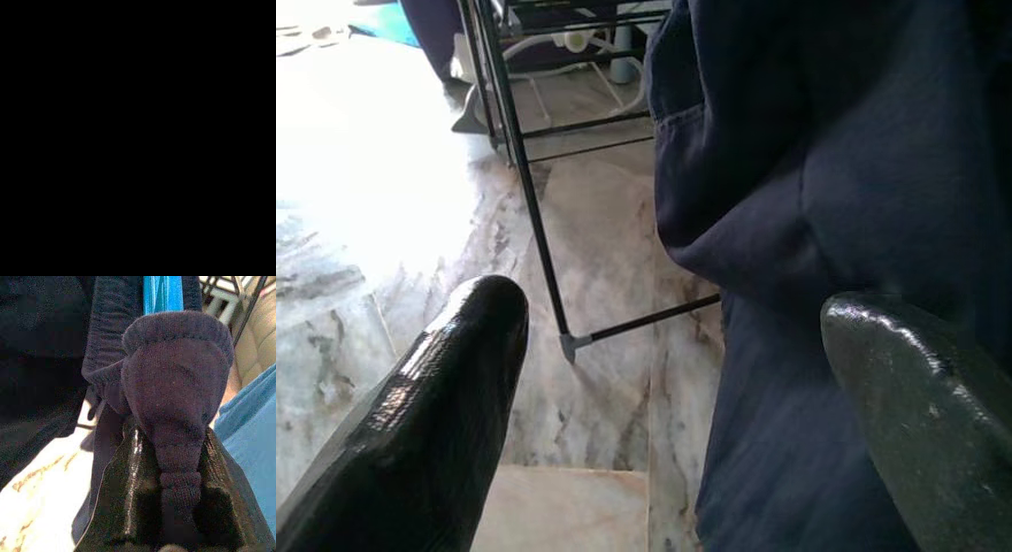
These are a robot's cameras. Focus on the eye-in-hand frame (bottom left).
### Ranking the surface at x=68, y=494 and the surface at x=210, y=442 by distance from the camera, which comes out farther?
The surface at x=68, y=494

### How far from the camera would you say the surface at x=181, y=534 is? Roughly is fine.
0.06 meters

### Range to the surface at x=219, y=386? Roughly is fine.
0.06 meters

